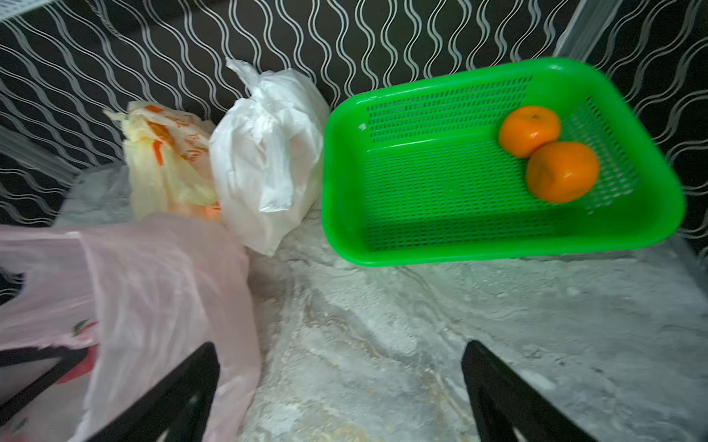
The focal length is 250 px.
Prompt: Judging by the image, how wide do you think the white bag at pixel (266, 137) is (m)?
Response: 0.148 m

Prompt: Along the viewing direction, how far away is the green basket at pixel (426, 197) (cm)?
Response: 41.4 cm

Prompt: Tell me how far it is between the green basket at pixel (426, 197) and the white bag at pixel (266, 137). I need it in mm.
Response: 264 mm

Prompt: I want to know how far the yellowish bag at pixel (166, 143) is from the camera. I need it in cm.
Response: 35.4 cm

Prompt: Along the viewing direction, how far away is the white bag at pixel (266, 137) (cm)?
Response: 32.6 cm

